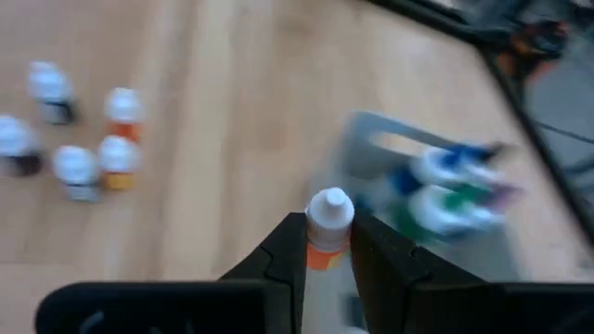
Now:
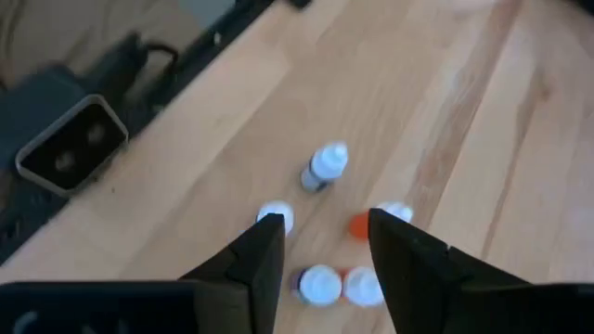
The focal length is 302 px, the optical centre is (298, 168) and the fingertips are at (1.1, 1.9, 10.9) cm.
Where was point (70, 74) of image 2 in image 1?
out of view
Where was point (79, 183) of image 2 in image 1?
out of view
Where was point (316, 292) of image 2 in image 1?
[71, 170]
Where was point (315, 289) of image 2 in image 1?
[67, 168]
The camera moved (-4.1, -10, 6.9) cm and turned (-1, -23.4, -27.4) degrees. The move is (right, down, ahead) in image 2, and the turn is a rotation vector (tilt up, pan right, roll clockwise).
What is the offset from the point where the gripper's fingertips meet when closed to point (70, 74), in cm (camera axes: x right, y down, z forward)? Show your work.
Match in image 1: out of view, so can't triangulate
Depth by eye ≈ 12.5 cm
Right of the camera ≈ -9.6 cm
Down from the camera ≈ -4.0 cm
Offset = (right, down, depth) - fingertips = (-9.6, -4.0, 12.5) - (1.1, 1.9, 10.9) = (-10.7, -5.9, 1.6) cm
Between the fingers? no
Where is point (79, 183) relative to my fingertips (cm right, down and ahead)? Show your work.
Match in image 1: out of view, so can't triangulate
Depth by eye ≈ 14.9 cm
Right of the camera ≈ -11.0 cm
Down from the camera ≈ 0.7 cm
Offset = (right, down, depth) - fingertips = (-11.0, 0.7, 14.9) - (1.1, 1.9, 10.9) = (-12.1, -1.2, 4.0) cm
Between the fingers? no
